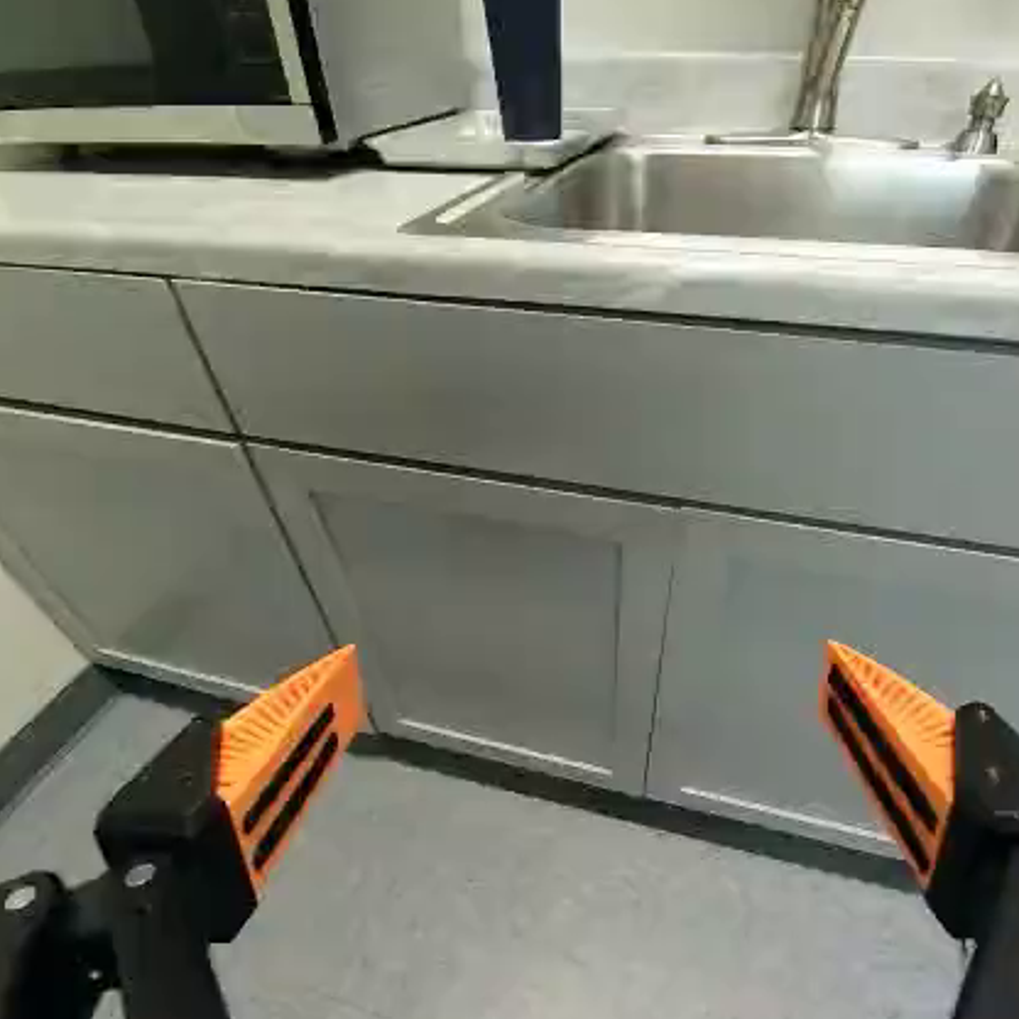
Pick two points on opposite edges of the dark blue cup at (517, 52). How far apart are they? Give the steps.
True span ~ 7.7 cm
Edges: (492, 53), (560, 51)
Apparent span = sqrt((560 - 492)**2 + (53 - 51)**2) = 68 px
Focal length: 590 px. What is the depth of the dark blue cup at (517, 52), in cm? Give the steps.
Distance from the camera = focal length * true span / apparent span = 590 * 7.7 / 68 = 66.8 cm
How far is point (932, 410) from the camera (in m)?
0.408
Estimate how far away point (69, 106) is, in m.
0.642
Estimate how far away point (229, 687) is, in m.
1.034
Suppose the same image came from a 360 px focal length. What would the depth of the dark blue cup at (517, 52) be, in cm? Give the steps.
Distance from the camera = focal length * true span / apparent span = 360 * 7.7 / 68 = 40.8 cm
